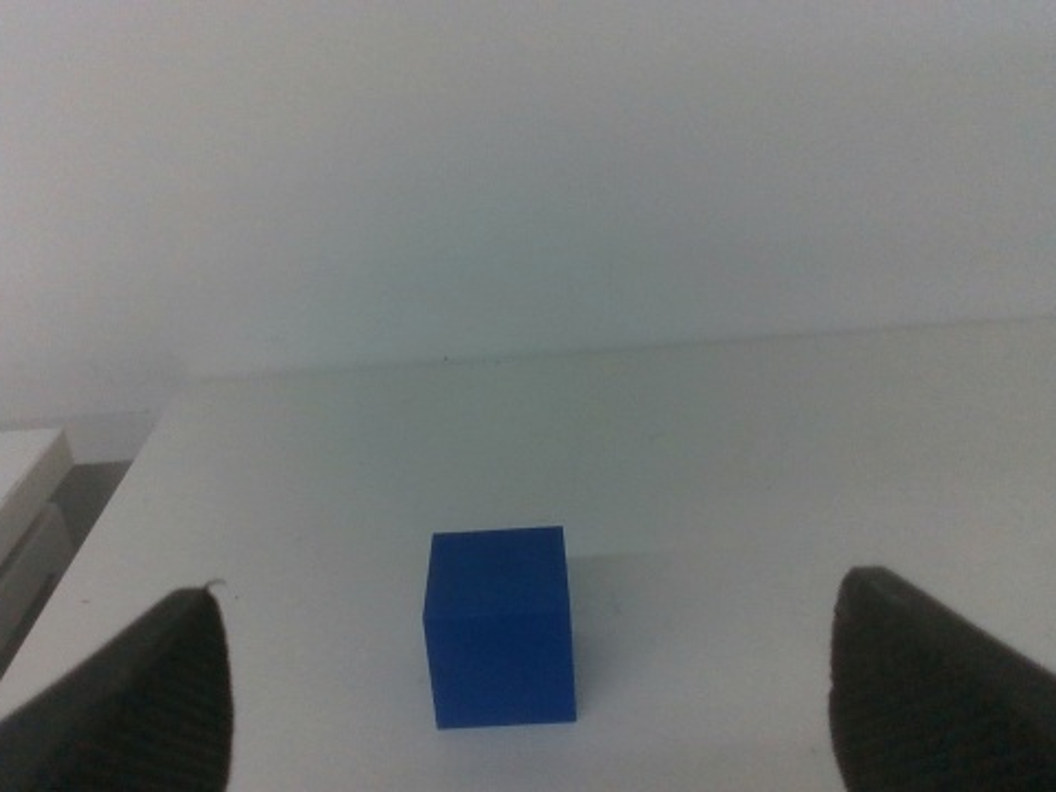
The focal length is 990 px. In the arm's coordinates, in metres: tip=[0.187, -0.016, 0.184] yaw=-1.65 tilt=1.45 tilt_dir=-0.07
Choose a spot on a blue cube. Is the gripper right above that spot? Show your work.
Blue cube: at (500, 595)
Going straight down, the gripper lands: below the picture
Offset right in the picture ~ -0.007 m
Offset up in the picture ~ 0.181 m
Picture right, in the arm's axes = (cos(yaw), sin(yaw)) = (cos(-1.65), sin(-1.65)) = (-0.079, -0.997)
Picture up, in the arm's axes = (-sin(yaw), cos(yaw)) = (0.997, -0.079)
Move = offset right * picture right + offset up * picture up = -0.007 * (-0.079, -0.997) + 0.181 * (0.997, -0.079) = (0.181, -0.007) m
Goal = tip + move = (0.187, -0.016) + (0.181, -0.007) = (0.368, -0.023) m
Distance to move = sqrt(0.181**2 + (-0.007)**2) = 0.181 m
Lined up (within 0.02 m)? 0.181 >= 0.02, so no
